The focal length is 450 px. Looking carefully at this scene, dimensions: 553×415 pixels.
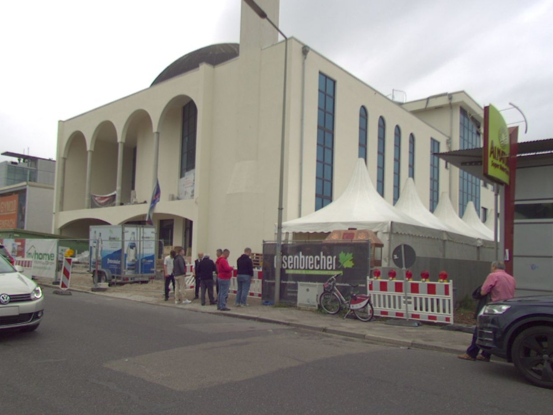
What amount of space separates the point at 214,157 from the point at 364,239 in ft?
40.5

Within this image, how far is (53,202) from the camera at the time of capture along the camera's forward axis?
115 feet

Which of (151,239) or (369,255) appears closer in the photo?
(369,255)

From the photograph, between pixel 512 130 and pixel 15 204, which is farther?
pixel 15 204

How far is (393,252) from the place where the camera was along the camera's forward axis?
1576 cm

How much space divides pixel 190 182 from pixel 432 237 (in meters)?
14.6

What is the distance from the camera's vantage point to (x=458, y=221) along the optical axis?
26324mm

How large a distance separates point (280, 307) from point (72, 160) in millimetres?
29321

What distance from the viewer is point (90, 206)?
37.3 metres

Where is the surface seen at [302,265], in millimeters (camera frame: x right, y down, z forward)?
(771, 1670, 13437)

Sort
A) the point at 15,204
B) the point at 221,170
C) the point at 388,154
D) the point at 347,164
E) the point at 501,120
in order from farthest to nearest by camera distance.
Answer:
the point at 15,204 → the point at 388,154 → the point at 347,164 → the point at 221,170 → the point at 501,120

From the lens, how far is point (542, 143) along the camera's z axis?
45.4 feet

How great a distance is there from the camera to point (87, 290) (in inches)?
696

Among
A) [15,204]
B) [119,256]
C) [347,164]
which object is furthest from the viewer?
[15,204]

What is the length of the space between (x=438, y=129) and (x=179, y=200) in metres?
24.0

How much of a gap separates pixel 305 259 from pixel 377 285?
2440 millimetres

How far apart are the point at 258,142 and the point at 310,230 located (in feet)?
22.7

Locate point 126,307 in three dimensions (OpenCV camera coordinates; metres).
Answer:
(-4.09, 2.66, 11.86)

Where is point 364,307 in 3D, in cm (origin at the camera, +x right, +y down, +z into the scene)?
(220, 246, 1141)

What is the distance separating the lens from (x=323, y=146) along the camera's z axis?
78.9 feet

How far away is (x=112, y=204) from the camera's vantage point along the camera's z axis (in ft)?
101

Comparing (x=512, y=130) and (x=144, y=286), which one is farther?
(x=144, y=286)

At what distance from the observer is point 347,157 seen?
25.8 metres
